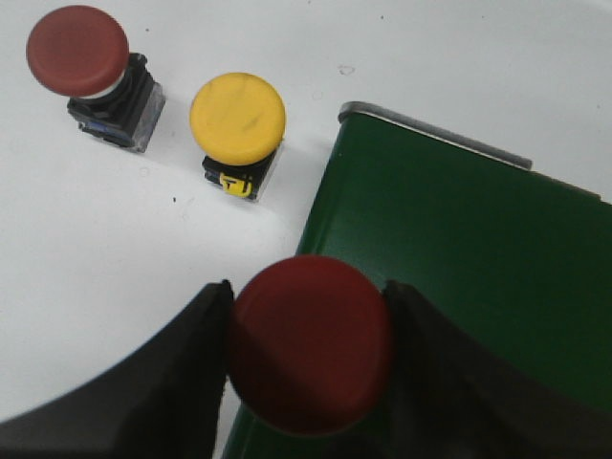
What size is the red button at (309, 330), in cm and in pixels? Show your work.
Actual size ≈ 4.0 cm
Edge pixels: (309, 255), (309, 434)
Apparent size = 434 − 255 = 179 px
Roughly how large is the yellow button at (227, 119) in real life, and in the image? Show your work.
Actual size ≈ 3.7 cm
Edge pixels: (190, 119), (285, 119)
Apparent size = 285 − 190 = 95 px
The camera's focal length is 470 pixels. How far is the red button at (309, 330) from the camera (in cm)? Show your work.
Depth = focal length × actual size / apparent size = 470 × 4.0 / 179 = 10.5 cm
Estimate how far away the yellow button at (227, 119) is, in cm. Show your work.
Depth = focal length × actual size / apparent size = 470 × 3.7 / 95 = 18.3 cm
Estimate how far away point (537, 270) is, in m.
0.188
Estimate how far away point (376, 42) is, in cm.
27.7
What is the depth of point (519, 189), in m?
0.193
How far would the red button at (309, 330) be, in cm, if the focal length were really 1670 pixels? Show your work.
Depth = focal length × actual size / apparent size = 1670 × 4.0 / 179 = 37.3 cm
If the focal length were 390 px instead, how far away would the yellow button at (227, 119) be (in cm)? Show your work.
Depth = focal length × actual size / apparent size = 390 × 3.7 / 95 = 15.2 cm
